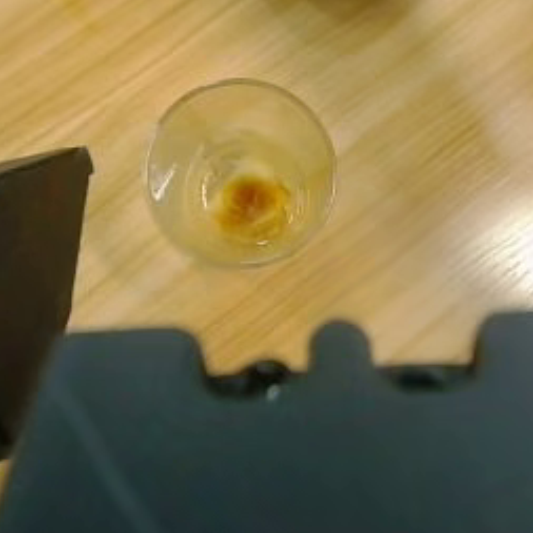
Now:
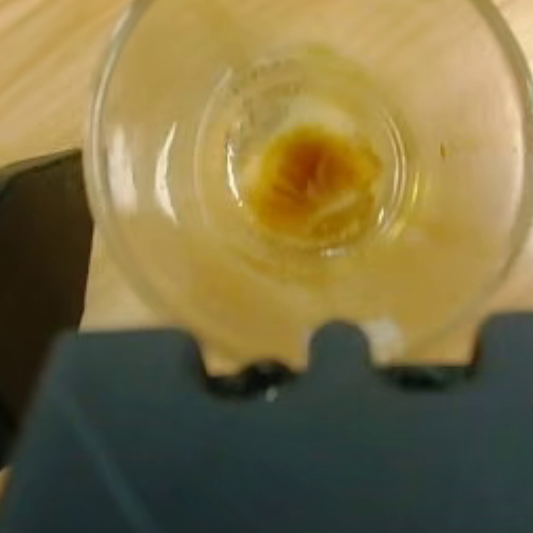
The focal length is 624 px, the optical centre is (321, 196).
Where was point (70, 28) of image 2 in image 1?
[109, 128]
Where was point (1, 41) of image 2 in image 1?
[69, 136]
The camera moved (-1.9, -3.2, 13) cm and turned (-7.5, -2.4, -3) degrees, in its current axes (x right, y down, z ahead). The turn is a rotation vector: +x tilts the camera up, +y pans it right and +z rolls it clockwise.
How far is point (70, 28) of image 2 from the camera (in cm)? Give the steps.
Match in image 1: (109, 128)
Lens distortion: small
Without the rotation = (109, 128) rotated by (7.5, 2.4, 3) degrees = (139, 35)
Disparity in x = 139 - 70 = 69 px
Pixels from centre = 139 - 321 = -182 px
Depth = (focal length × move right - pixels from centre × move ahead) / disparity = (624 × (-1.9) - (-182) × 13) / 69 = (-1185.6 - (-2366)) / 69 = 1180.4 / 69 = 17.1 cm
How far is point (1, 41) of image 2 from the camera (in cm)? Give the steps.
Match in image 1: (69, 136)
Lens distortion: small
Without the rotation = (69, 136) rotated by (7.5, 2.4, 3) degrees = (99, 41)
Disparity in x = 99 - 1 = 98 px
Pixels from centre = 99 - 321 = -222 px
Depth = (focal length × move right - pixels from centre × move ahead) / disparity = (624 × (-1.9) - (-222) × 13) / 98 = (-1185.6 - (-2886)) / 98 = 1700.4 / 98 = 17.4 cm
